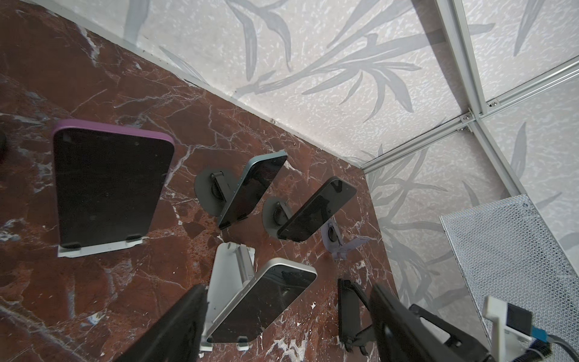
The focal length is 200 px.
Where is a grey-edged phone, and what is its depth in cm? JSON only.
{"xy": [264, 166], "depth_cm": 26.3}
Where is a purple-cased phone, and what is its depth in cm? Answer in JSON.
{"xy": [111, 160], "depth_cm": 15.3}
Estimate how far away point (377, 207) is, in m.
0.81
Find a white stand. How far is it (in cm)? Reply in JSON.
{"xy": [87, 250], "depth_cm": 21.4}
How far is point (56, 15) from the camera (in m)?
0.28
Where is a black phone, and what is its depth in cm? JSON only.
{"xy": [336, 191], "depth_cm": 32.7}
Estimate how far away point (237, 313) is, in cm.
22.8
